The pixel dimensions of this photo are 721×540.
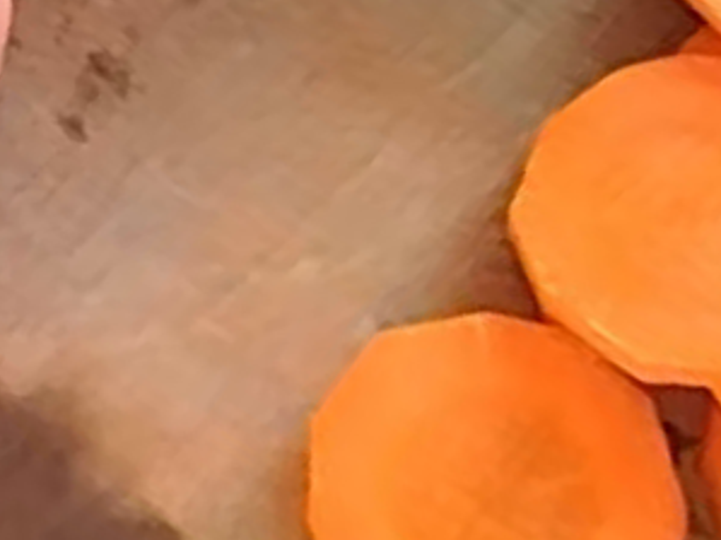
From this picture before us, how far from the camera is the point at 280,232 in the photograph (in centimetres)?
23.2

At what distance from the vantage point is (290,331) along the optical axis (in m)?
0.228

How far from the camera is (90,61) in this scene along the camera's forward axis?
9.38 inches

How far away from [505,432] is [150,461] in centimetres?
4.6

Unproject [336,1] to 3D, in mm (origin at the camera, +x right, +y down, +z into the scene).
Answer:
(-4, -39, 243)

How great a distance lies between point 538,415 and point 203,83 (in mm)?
66

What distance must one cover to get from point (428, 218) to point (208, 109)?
0.112 ft

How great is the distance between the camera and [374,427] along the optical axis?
219 mm

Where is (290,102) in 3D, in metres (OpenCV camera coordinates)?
(-0.010, -0.024, 0.238)

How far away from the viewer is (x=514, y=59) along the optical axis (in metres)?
0.243

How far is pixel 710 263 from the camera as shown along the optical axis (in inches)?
8.56

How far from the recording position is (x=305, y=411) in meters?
0.224

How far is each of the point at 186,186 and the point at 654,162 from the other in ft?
0.204

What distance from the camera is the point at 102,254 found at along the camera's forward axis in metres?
0.229

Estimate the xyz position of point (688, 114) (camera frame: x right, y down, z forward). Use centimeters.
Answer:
(4.3, -2.1, 22.9)

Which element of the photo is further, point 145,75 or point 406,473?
point 145,75

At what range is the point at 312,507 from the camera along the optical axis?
21.7cm

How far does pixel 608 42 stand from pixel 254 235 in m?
0.058

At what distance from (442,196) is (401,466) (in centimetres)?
4.0

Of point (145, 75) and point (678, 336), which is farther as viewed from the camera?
point (145, 75)
